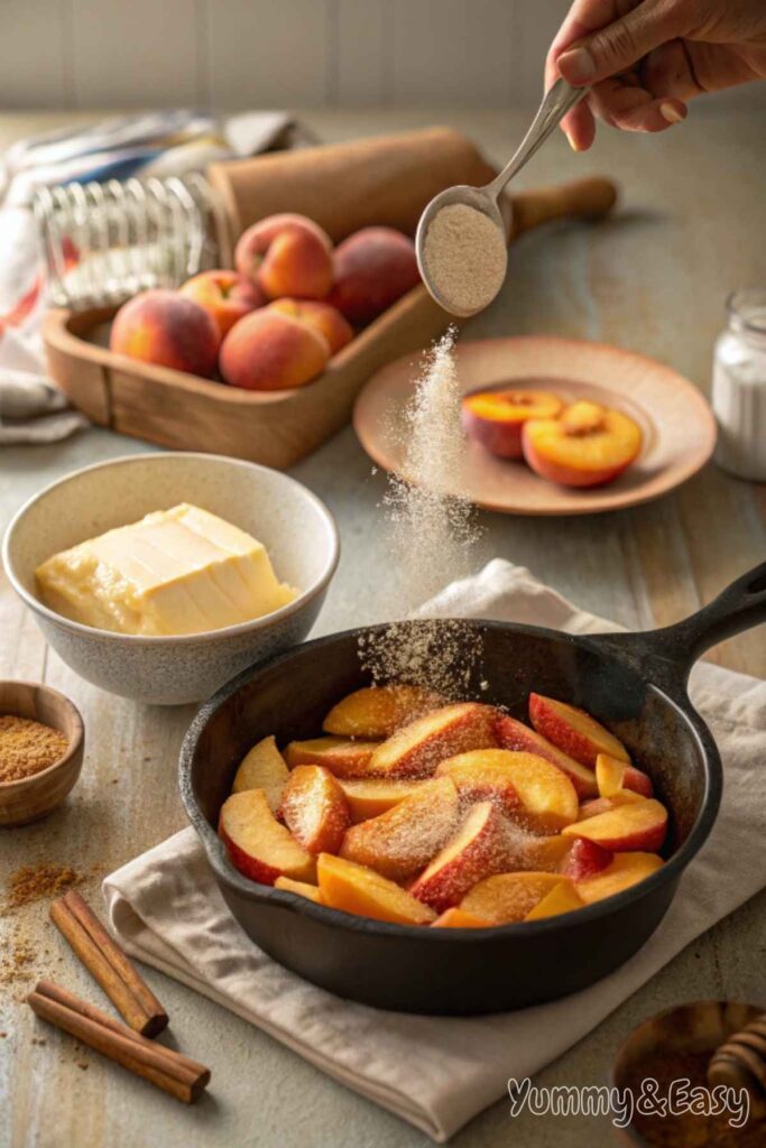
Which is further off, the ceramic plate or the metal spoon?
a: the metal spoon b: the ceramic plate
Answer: b: the ceramic plate
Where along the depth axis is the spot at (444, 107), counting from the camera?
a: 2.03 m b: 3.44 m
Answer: a: 2.03 m
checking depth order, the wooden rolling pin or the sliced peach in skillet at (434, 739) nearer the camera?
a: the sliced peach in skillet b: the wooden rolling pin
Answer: a: the sliced peach in skillet
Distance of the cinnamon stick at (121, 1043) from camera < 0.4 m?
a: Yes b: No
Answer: b: No
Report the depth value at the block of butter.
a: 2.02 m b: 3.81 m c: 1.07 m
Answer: c: 1.07 m
